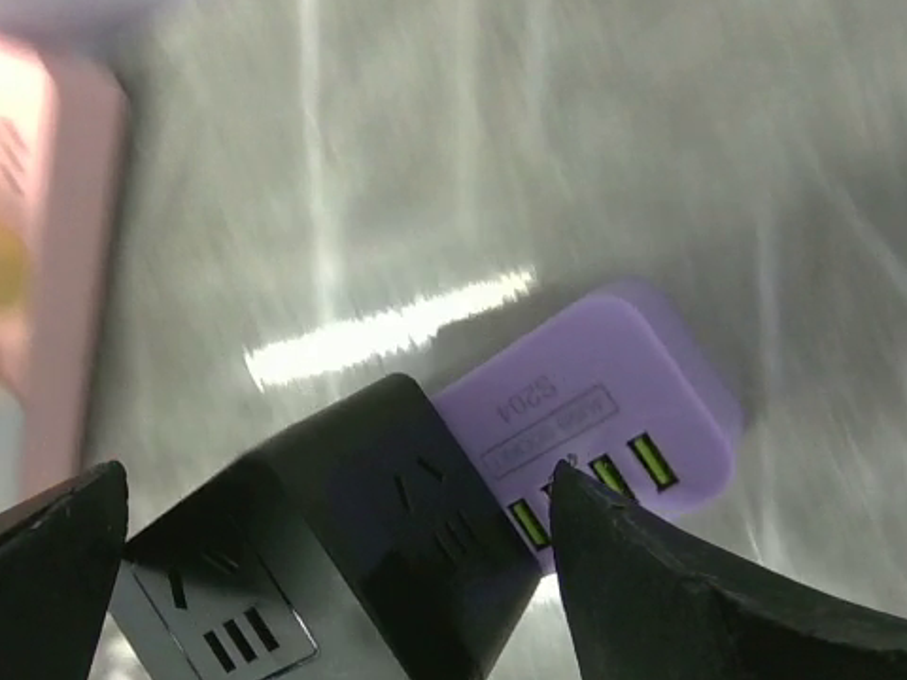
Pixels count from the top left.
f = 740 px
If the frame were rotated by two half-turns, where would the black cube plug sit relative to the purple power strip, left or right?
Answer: left
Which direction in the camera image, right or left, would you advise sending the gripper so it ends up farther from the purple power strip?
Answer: left
